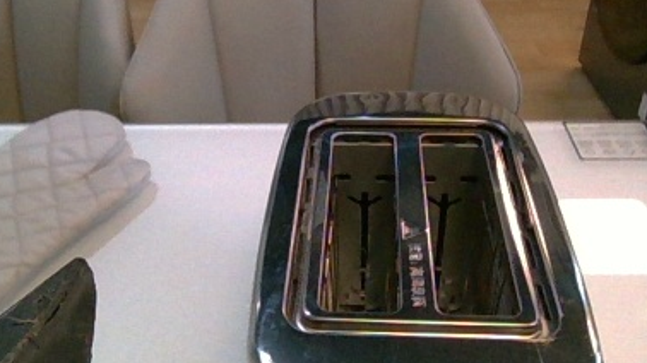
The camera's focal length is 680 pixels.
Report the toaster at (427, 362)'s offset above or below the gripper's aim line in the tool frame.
Down 14.8 centimeters.
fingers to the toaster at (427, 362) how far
19.2 centimeters.
